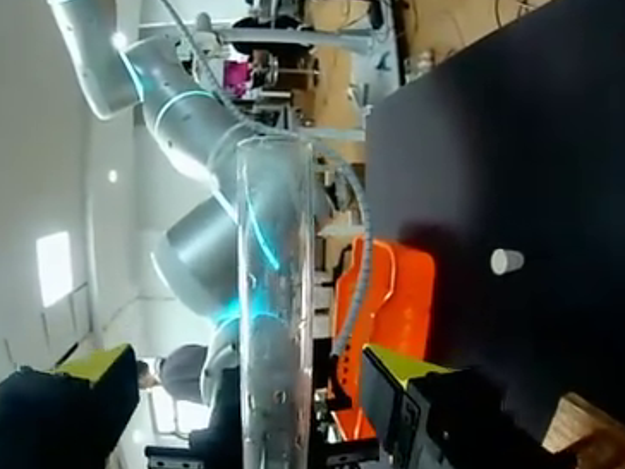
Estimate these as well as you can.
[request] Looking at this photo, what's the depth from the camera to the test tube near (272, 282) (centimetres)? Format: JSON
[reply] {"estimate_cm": 10}
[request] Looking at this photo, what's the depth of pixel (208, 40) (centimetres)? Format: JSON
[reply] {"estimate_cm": 188}
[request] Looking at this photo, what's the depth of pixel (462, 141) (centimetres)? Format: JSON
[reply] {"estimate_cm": 38}
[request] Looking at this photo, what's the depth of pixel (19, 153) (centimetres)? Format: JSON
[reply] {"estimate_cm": 201}
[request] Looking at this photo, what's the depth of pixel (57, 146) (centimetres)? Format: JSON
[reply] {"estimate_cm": 262}
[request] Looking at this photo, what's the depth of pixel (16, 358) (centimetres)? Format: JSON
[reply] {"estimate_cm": 187}
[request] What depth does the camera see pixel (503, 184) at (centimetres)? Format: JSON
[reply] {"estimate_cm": 32}
